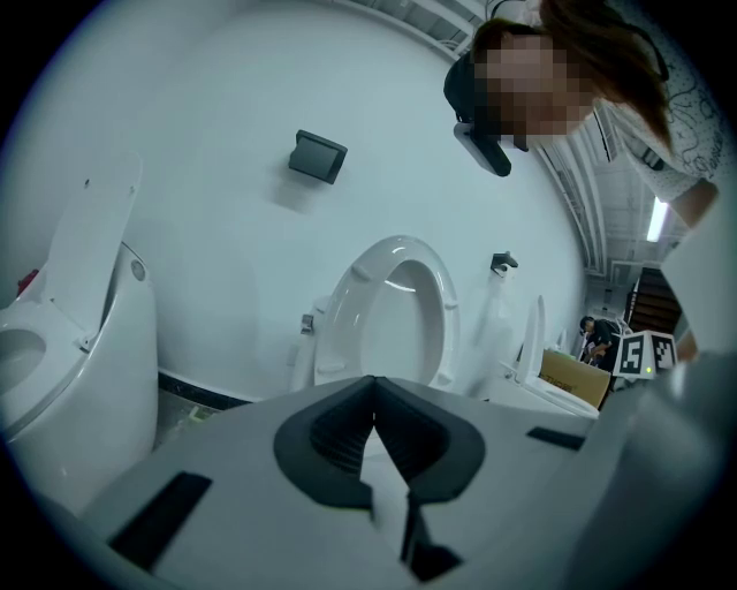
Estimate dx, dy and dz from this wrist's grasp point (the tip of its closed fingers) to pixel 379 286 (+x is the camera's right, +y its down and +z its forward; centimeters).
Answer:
(1.1, -7.0, 24.8)

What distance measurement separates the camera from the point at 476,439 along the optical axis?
41 mm

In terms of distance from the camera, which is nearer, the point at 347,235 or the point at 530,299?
the point at 347,235

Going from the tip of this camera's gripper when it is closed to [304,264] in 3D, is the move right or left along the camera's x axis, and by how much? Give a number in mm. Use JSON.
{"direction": "left", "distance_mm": 235}

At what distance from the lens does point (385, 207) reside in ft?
2.119

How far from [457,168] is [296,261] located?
916 millimetres

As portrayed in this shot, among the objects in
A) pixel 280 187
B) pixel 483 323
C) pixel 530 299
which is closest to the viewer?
pixel 280 187

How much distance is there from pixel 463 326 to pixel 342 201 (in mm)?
869

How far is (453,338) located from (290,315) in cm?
52.5

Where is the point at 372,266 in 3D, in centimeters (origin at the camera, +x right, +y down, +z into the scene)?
(0.5, -5.6, 35.1)

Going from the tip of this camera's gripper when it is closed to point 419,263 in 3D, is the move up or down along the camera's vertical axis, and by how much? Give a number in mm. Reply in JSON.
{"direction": "up", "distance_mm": 127}

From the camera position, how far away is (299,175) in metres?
0.524

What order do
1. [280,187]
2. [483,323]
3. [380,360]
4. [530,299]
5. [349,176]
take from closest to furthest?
[380,360], [280,187], [349,176], [483,323], [530,299]

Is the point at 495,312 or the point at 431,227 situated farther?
the point at 495,312

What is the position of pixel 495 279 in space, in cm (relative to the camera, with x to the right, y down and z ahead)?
(78.9, -9.4, 95.5)

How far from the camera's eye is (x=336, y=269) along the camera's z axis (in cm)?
61.8

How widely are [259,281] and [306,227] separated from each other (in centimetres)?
24.7

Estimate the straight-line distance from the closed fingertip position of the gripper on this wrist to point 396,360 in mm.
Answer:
323

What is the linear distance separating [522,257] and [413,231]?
3.383 ft

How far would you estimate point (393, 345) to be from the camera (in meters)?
0.410

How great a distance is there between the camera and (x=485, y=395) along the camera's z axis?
1135mm

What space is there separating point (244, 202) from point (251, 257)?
19.6 cm

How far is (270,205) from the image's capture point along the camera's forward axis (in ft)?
1.672

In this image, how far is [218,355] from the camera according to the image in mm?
505

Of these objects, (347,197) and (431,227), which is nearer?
(347,197)

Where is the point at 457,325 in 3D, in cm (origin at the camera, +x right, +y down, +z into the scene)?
(23.4, 8.3, 43.2)

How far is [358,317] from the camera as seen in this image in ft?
1.092
